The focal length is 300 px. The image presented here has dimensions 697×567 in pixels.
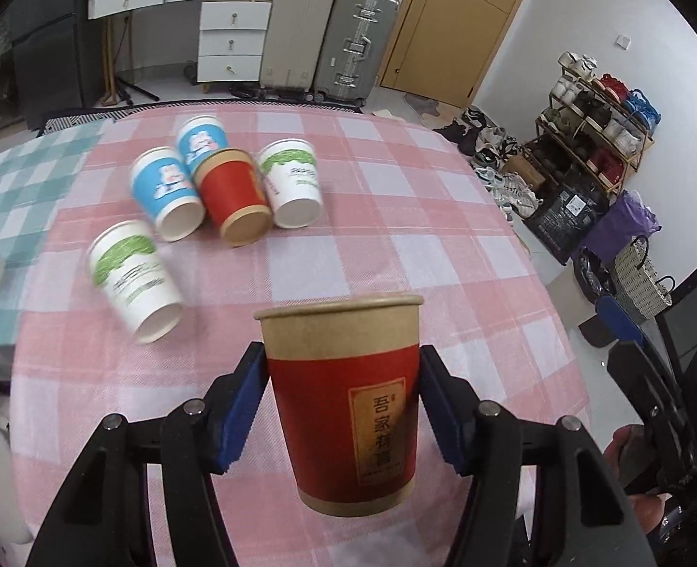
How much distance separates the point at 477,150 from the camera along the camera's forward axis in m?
1.67

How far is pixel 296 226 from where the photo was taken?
32.6 centimetres

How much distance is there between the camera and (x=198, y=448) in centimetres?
6.4

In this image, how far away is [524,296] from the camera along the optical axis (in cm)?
38.2

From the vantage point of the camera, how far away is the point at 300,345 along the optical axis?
96 millimetres

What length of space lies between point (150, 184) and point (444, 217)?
390 millimetres

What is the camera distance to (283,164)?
29.8cm

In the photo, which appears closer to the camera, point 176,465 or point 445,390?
point 176,465

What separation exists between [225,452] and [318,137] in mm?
485

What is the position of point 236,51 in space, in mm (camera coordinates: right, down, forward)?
(-584, -1212, 1127)

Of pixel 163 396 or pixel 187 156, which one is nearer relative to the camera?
pixel 163 396

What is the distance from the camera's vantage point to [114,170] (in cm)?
30.5

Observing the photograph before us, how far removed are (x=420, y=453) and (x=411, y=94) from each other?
2.60m

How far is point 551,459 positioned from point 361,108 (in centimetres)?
194.7

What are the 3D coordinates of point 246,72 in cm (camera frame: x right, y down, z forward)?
(-55.8, -115.4, 126.1)

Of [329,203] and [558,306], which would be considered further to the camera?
[558,306]

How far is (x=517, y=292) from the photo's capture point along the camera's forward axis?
0.38 meters
